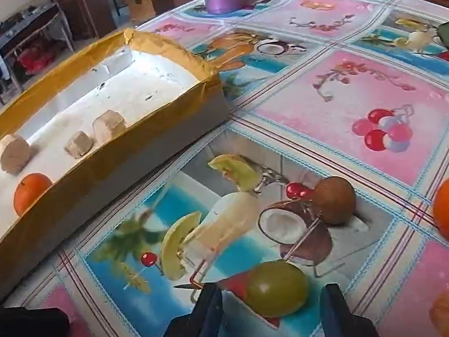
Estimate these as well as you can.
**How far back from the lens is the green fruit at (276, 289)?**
Close to 11 cm.

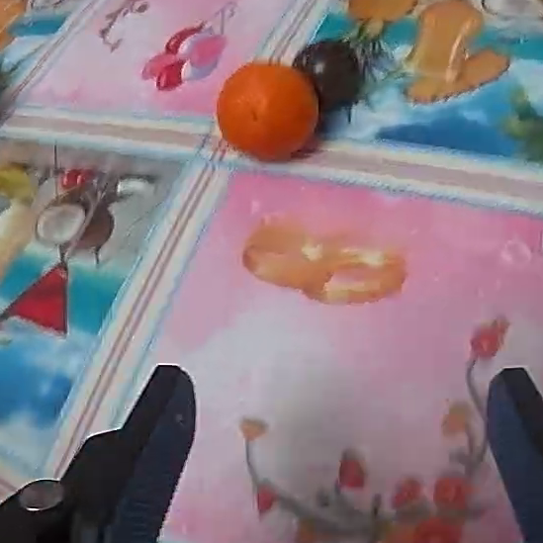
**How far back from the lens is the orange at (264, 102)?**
Close to 20 cm.

